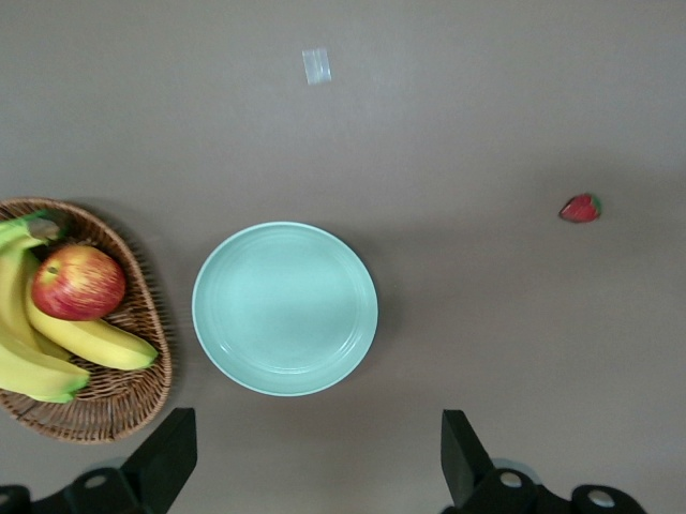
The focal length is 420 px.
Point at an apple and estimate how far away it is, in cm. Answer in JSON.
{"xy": [79, 283], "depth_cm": 38.0}
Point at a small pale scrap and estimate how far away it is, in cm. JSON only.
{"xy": [315, 59], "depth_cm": 40.9}
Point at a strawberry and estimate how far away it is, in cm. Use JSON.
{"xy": [582, 209], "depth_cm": 43.7}
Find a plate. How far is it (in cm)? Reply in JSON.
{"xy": [286, 307], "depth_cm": 46.6}
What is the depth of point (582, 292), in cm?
47.1
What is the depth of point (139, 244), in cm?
45.0
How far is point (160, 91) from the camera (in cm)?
41.4
